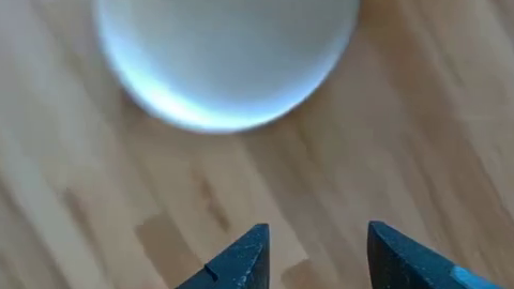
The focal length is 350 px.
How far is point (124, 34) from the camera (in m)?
0.283
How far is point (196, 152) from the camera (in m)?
0.308
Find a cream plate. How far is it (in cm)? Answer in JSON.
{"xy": [225, 49], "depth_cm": 29.1}
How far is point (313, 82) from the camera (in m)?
0.260
